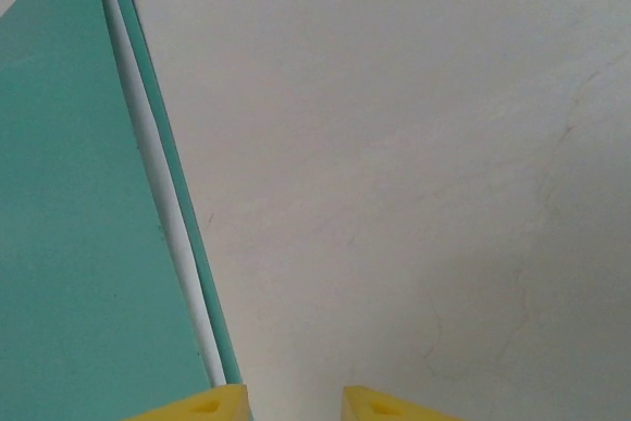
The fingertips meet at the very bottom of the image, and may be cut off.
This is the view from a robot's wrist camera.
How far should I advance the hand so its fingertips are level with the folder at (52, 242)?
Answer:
14.5cm
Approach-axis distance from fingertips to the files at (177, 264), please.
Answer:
9.2cm
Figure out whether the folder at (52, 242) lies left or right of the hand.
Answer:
left
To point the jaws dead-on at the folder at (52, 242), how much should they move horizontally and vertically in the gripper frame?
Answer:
left 13.5cm and down 2.9cm
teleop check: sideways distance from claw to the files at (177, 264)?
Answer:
left 5.0cm
